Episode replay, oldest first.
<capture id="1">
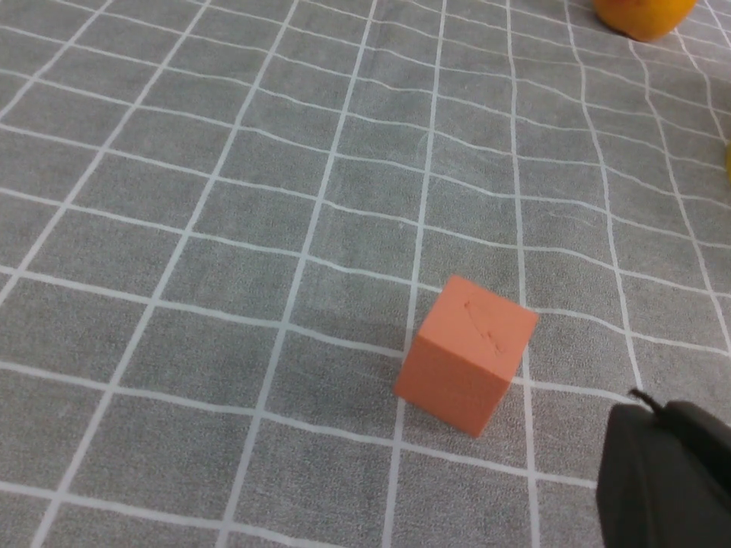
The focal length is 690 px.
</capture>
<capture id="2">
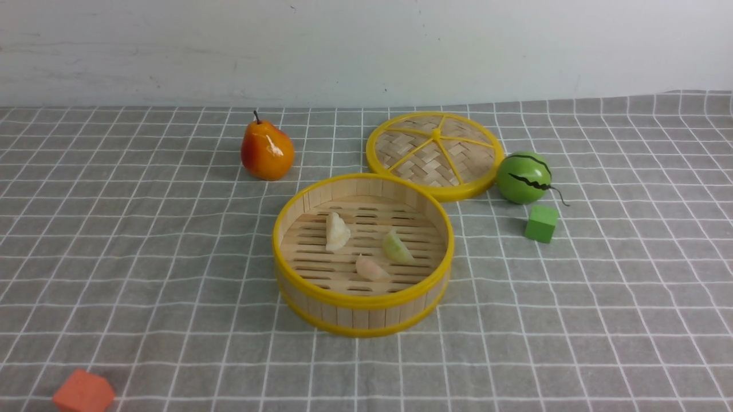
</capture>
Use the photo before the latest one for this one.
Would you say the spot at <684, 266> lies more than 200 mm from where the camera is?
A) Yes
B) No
A)
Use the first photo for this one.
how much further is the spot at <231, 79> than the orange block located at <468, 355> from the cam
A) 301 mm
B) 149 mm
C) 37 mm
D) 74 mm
B)
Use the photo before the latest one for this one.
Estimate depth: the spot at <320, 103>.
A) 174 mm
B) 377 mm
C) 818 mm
B)
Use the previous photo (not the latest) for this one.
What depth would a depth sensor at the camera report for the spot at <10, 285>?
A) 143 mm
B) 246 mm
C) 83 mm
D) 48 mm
B)
